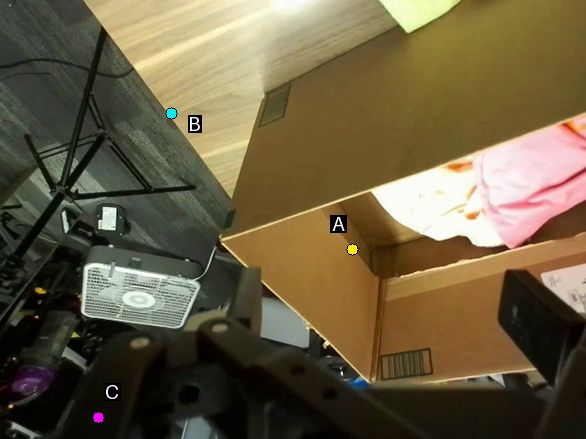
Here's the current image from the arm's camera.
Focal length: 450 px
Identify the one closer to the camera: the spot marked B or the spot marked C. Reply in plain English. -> Going with the spot marked C.
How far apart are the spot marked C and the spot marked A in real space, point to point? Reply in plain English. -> Roughly 632 mm.
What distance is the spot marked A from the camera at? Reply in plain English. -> Somewhere near 702 mm.
